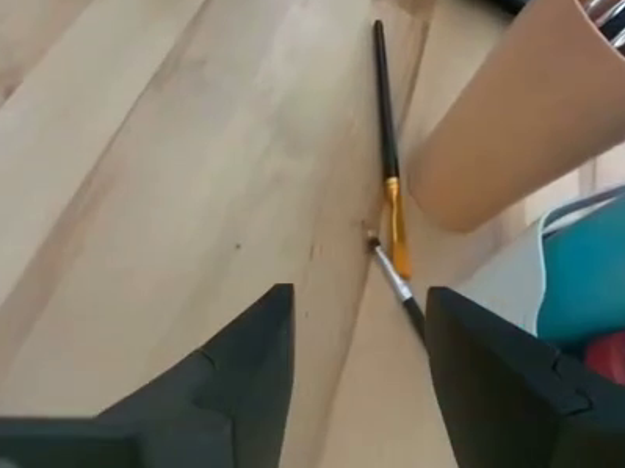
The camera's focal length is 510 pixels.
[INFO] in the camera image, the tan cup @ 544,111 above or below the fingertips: Above.
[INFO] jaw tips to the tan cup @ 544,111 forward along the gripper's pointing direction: 12.2 cm.
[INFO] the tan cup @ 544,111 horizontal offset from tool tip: Right: 8.2 cm.
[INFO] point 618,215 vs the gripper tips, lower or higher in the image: Higher.
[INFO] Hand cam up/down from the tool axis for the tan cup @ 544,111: Up.
